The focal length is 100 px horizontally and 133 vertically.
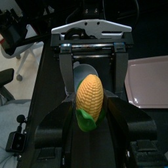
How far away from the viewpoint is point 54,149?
0.233 feet

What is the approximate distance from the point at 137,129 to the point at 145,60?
38.3cm

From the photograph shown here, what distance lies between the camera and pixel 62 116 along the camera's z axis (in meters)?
0.09

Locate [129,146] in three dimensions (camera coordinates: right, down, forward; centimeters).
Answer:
(3.2, 3.4, 7.4)

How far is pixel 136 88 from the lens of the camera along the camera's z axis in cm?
35.4

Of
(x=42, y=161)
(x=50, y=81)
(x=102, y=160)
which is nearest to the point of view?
(x=42, y=161)

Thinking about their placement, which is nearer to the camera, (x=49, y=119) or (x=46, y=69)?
(x=49, y=119)

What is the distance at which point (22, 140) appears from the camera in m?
0.35

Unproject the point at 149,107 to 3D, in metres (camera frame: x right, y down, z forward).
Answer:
(0.201, 0.057, 0.318)

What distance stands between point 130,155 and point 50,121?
6.2 centimetres

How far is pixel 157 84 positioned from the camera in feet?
1.13

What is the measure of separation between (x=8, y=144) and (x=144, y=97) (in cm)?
44.7

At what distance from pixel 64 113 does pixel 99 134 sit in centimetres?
26.7

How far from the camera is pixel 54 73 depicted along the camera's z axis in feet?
1.56

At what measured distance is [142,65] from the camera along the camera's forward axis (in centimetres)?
38.7

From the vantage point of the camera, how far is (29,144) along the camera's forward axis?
360 millimetres

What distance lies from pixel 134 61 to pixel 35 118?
1.375 feet

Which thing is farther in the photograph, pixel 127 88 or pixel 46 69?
pixel 46 69

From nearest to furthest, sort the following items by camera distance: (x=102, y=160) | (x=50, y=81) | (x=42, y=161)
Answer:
(x=42, y=161) → (x=102, y=160) → (x=50, y=81)

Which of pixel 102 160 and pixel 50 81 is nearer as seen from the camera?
pixel 102 160

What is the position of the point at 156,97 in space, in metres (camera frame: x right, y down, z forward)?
(0.231, 0.035, 0.327)

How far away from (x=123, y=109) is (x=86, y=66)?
0.986 ft

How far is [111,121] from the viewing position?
0.12m
